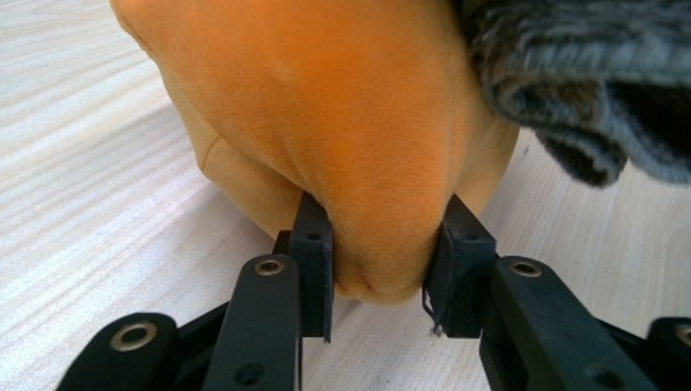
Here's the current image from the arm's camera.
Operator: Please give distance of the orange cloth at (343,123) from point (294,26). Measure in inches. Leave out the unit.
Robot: 1.1
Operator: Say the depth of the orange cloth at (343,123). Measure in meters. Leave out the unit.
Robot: 0.073
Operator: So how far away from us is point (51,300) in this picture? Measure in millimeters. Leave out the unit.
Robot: 119
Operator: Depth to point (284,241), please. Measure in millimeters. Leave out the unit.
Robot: 88
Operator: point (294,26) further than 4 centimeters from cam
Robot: yes
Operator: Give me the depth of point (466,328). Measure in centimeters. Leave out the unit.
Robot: 8.0
